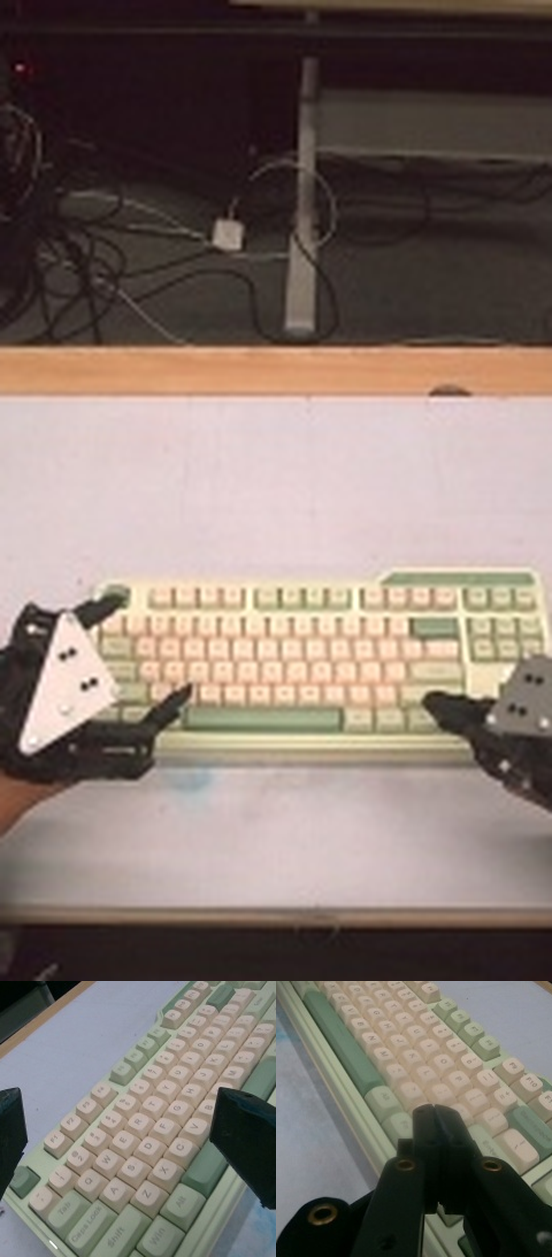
Input: how much further is the keyboard at x=161, y=1078 than the spot at pixel x=100, y=1157 from the cam
Roughly is fine. Reply in plain English.
Output: Just about 39 millimeters.
Input: How far into the scene is the spot at pixel x=1, y=998, counting from the camera? Roughly is fine. Reply in plain English.
Output: The camera is 1456 millimeters from the spot at pixel x=1, y=998.
Input: Say the depth of the spot at pixel x=217, y=1195. Roughly is fine. Reply in plain English.
Output: It's about 151 millimeters away.
Input: What's the depth to the spot at pixel x=139, y=1237? Roughly is fine. Reply in plain English.
Output: That's 140 millimeters.
Input: The spot at pixel x=166, y=1028 and the spot at pixel x=137, y=1182: which is further from the camera? Reply in plain English.
Output: That would be the spot at pixel x=166, y=1028.
